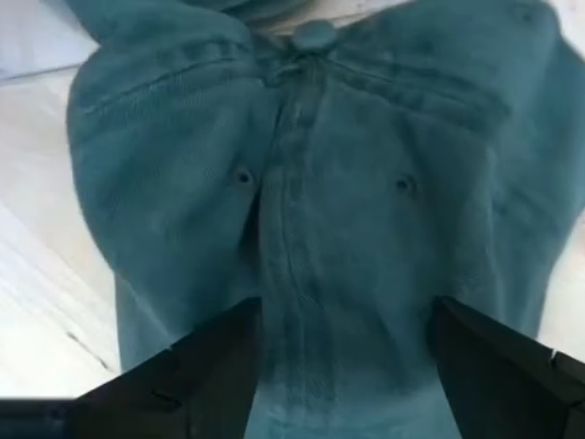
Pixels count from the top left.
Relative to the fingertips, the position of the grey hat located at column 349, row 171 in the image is higher.
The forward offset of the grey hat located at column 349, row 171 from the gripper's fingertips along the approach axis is 0.027 m.
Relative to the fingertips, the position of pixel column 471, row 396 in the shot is lower.
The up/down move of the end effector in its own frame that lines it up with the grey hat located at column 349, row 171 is 0.032 m up.
